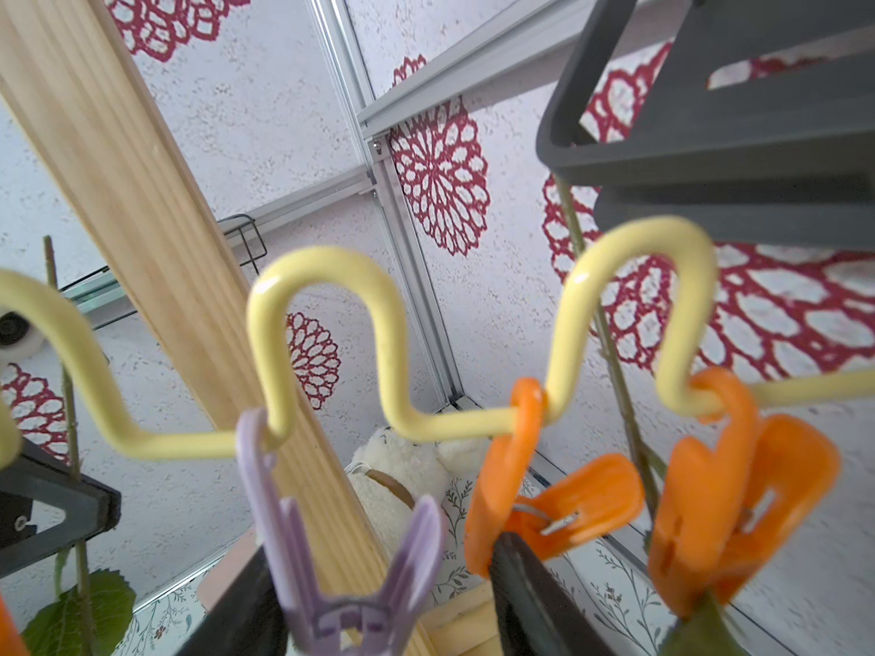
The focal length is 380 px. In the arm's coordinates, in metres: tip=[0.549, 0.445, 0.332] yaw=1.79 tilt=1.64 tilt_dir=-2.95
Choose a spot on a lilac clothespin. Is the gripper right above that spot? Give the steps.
Lilac clothespin: at (383, 614)
Going straight down, the gripper lands at: (395, 556)
Error right in the picture ≈ -0.001 m
Error up in the picture ≈ -0.015 m
Picture right, in the arm's axes = (cos(yaw), sin(yaw)) = (cos(1.79), sin(1.79)) = (-0.217, 0.976)
Picture up, in the arm's axes = (-sin(yaw), cos(yaw)) = (-0.976, -0.217)
Move = error right · picture right + error up · picture up = -0.001 · (-0.217, 0.976) + (-0.015) · (-0.976, -0.217) = (0.015, 0.002) m
New position = tip + move = (0.549, 0.445) + (0.015, 0.002) = (0.564, 0.447) m
Distance to move = √(0.015² + 0.002²) = 0.015 m
Lined up (within 0.02 m)? 0.015 < 0.02, so yes
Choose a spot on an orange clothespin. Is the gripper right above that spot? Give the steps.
Orange clothespin: at (719, 557)
Going straight down, the gripper lands at: (395, 556)
Error right in the picture ≈ 0.074 m
Error up in the picture ≈ -0.003 m
Picture right, in the arm's axes = (cos(yaw), sin(yaw)) = (cos(1.79), sin(1.79)) = (-0.217, 0.976)
Picture up, in the arm's axes = (-sin(yaw), cos(yaw)) = (-0.976, -0.217)
Move = error right · picture right + error up · picture up = 0.074 · (-0.217, 0.976) + (-0.003) · (-0.976, -0.217) = (-0.013, 0.073) m
New position = tip + move = (0.549, 0.445) + (-0.013, 0.073) = (0.536, 0.518) m
Distance to move = √((-0.013)² + 0.073²) = 0.074 m
Lined up (within 0.02 m)? 0.074 ≥ 0.02, so no
